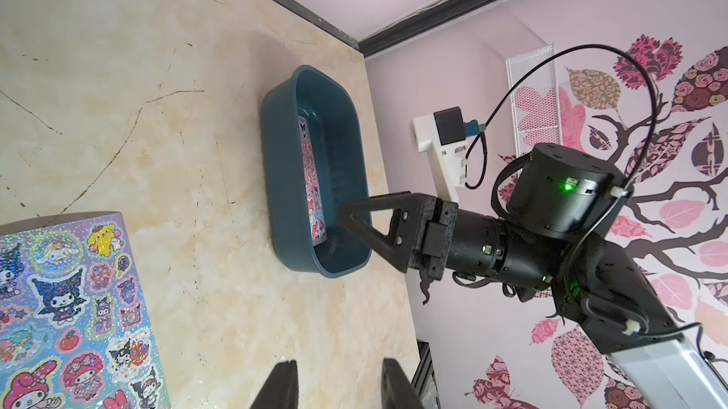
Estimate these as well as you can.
Prompt: What is the two-direction offset between the gripper axis and the dark teal storage box located at (312, 96)? A rough figure will do.
Response: 28mm to the left; 19mm up.

Prompt: Is the gripper going to be short of the dark teal storage box located at (312, 96) even after moving 700mm in the direction it points? Answer yes or no.
Response: No.

